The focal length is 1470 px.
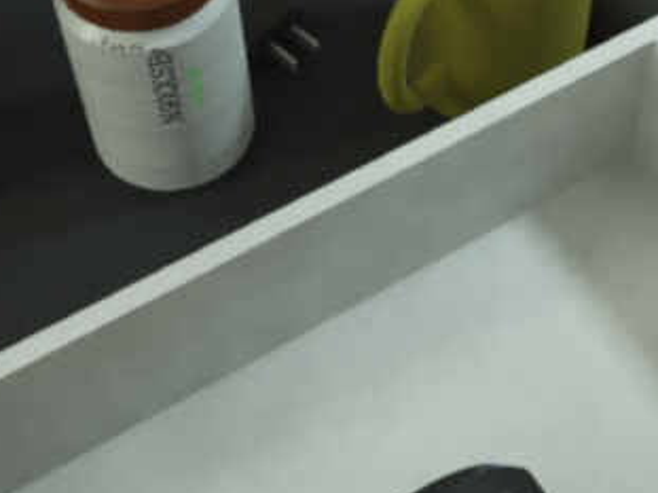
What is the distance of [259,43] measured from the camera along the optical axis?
1.967ft

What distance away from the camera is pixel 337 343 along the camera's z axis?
21.26 inches

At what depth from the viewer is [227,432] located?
52.4cm

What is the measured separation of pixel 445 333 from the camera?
0.54 meters

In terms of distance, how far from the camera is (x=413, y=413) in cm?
52.4

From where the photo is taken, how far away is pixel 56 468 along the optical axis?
0.52 metres
